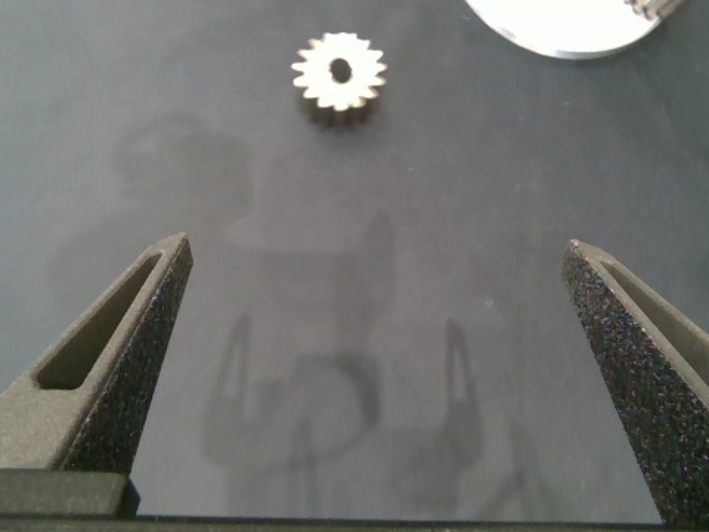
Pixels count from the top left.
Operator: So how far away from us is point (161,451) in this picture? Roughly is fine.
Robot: 22 cm.
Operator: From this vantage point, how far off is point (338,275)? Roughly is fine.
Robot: 25 cm.
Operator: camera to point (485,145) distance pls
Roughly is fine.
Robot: 27 cm.
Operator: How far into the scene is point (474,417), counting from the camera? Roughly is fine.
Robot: 24 cm.
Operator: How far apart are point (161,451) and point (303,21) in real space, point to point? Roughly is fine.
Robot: 24 cm.
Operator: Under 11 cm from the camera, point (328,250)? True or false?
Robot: False.
